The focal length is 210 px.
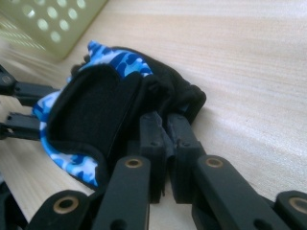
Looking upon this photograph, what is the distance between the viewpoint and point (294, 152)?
9.3 cm

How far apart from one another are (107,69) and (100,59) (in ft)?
0.051

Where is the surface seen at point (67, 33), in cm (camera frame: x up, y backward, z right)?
(8.4, -21.0, -8.9)

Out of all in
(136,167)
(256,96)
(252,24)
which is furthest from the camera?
(252,24)

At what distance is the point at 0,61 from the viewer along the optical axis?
0.309 m

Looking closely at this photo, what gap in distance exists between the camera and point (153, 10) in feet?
0.619

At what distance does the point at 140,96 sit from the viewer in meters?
0.092

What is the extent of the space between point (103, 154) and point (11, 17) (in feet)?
0.538

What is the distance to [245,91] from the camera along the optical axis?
115 mm

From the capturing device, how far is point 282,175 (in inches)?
3.59

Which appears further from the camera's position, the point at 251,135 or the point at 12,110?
the point at 12,110

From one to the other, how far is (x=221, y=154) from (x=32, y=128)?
12.2cm

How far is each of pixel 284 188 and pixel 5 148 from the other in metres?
0.226

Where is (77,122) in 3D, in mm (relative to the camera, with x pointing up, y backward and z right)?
(-3, -96, -36)

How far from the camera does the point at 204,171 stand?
6.4 cm

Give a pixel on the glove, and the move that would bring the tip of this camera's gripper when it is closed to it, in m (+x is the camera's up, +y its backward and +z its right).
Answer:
[97, 106], offset (0.011, 0.015, -0.029)

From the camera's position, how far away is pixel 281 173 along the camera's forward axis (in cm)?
9.2

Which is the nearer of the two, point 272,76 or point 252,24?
point 272,76
